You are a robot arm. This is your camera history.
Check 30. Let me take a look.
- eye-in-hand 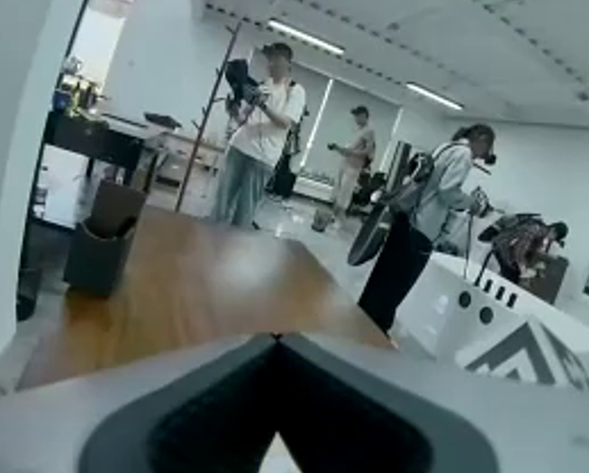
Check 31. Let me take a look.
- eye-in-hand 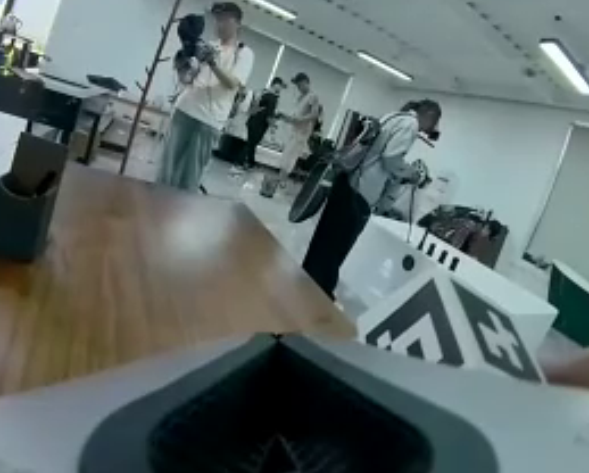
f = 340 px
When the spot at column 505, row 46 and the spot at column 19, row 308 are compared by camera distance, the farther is the spot at column 505, row 46.
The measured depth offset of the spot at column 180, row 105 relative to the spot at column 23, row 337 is 185 cm.
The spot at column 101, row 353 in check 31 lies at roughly 35 cm from the camera.
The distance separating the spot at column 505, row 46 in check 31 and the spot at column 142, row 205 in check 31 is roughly 407 cm.
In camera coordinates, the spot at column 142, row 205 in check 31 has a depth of 76 cm.
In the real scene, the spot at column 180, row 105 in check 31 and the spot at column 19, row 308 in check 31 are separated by 212 cm, point to point.
